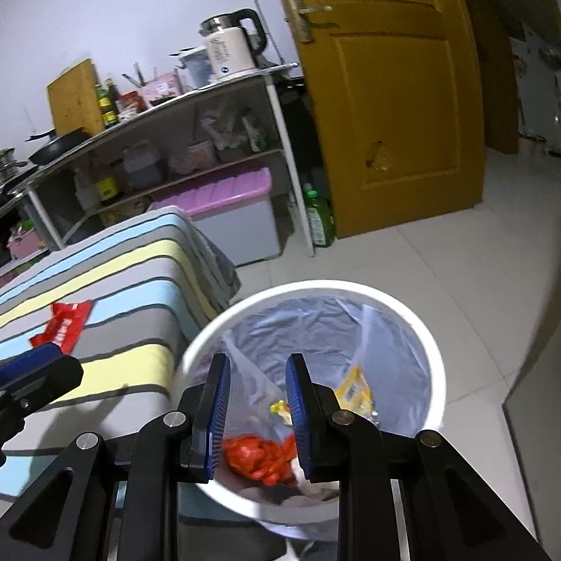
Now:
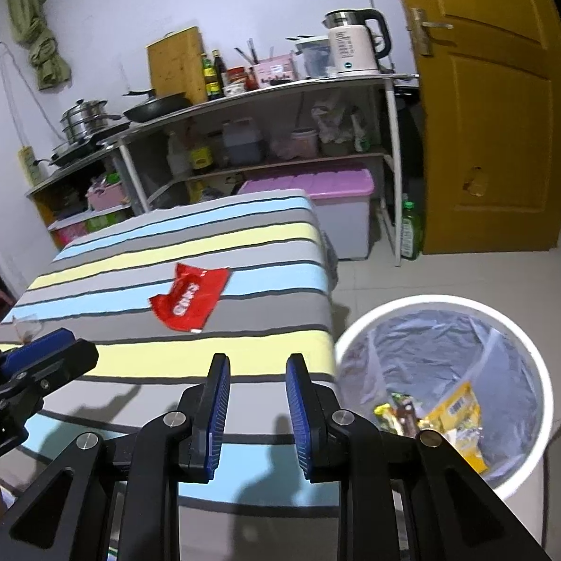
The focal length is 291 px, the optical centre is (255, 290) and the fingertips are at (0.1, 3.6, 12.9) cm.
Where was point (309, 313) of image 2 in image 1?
[147, 329]
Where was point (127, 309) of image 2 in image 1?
[24, 351]
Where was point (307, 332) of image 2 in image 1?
[142, 347]
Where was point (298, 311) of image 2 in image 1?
[139, 328]
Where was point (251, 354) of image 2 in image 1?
[100, 374]
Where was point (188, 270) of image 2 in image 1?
[61, 308]
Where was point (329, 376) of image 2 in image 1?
[159, 387]
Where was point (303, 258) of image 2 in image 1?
[154, 276]
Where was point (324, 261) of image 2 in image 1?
[182, 274]
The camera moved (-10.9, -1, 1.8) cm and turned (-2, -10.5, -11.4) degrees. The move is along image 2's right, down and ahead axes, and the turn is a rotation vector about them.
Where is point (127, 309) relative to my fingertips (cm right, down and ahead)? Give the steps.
Match in image 1: (24, 351)
Lens distortion: too large to triangulate
Depth by eye ≈ 34.1 cm
Right of the camera ≈ -16.1 cm
Down from the camera ≈ 2.3 cm
Offset = (right, down, depth) - fingertips = (-16.1, 2.3, 34.1) - (0.1, 3.6, 12.9) = (-16.2, -1.3, 21.2) cm
Between the fingers? no
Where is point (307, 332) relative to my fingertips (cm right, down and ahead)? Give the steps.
Match in image 1: (142, 347)
Lens distortion: too large to triangulate
Depth by eye ≈ 24.7 cm
Right of the camera = (x - centre x) * depth / focal length = (307 - 255) * 24.7 / 291 = 4.4 cm
Down from the camera = (y - centre y) * depth / focal length = (332 - 290) * 24.7 / 291 = 3.6 cm
Offset = (right, down, depth) - fingertips = (4.4, 3.6, 24.7) - (0.1, 3.6, 12.9) = (4.3, 0.0, 11.8) cm
Between the fingers? no
